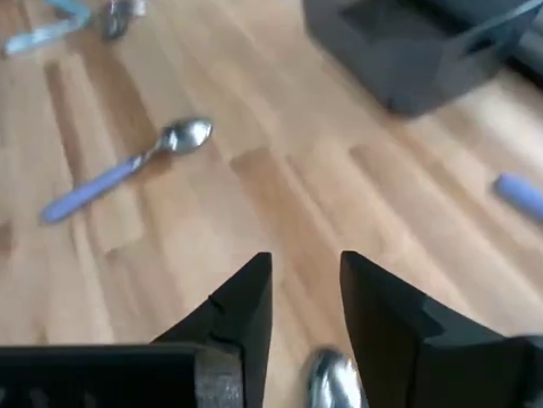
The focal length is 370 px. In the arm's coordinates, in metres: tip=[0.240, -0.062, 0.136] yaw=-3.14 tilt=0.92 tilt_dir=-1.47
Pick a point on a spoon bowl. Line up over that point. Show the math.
Spoon bowl: pixel (333, 380)
Spot straight below the gripper: (318, 358)
Offset right in the image ≈ 0.008 m
Offset up in the image ≈ -0.013 m
Image right, in the arm's axes = (cos(yaw), sin(yaw)) = (cos(-3.14), sin(-3.14)) = (-1.000, -0.002)
Image up, in the arm's axes = (-sin(yaw), cos(yaw)) = (0.002, -1.000)
Move = offset right × image right + offset up × image up = 0.008 × (-1.000, -0.002) + (-0.013) × (0.002, -1.000) = (-0.008, 0.013) m
Goal = tip + move = (0.240, -0.062) + (-0.008, 0.013) = (0.232, -0.049) m
Distance to move = √((-0.008)² + 0.013²) = 0.015 m
Lined up before moving (within 0.02 m)? 0.015 < 0.02, so yes
